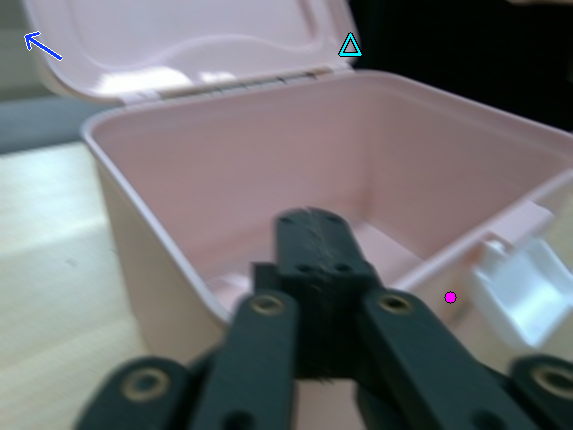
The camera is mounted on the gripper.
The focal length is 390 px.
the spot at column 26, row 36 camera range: 1246 millimetres.
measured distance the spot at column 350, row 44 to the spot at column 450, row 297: 222 millimetres.
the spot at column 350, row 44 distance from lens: 294 millimetres.
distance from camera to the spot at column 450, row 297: 138 millimetres.
